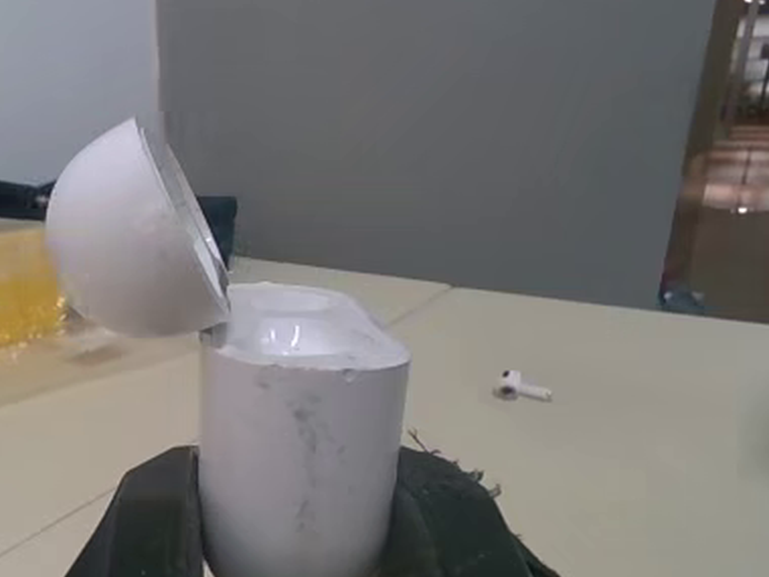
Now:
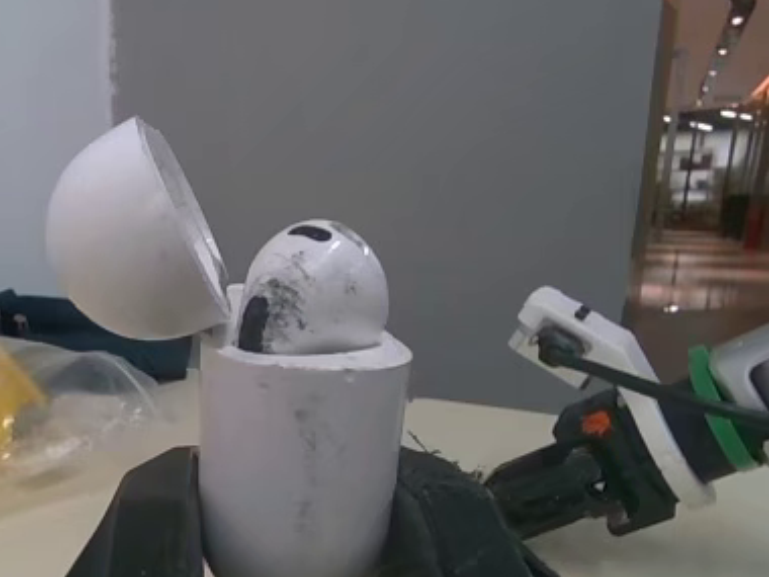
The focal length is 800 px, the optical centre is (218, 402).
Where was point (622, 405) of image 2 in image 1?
moved
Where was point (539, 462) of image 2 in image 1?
moved
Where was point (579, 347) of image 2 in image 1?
moved
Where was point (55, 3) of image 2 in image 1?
out of view
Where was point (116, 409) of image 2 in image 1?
hidden
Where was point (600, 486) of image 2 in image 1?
moved
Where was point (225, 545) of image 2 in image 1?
on the gripper
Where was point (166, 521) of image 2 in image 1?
on the gripper
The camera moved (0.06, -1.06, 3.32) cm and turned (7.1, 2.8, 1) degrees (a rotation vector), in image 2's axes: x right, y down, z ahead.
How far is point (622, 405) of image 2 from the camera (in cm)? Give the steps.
Match in image 1: it moved, so can't triangulate
Estimated depth ≈ 33.0 cm
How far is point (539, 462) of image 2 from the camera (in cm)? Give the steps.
Match in image 1: it moved, so can't triangulate
Estimated depth ≈ 35.2 cm
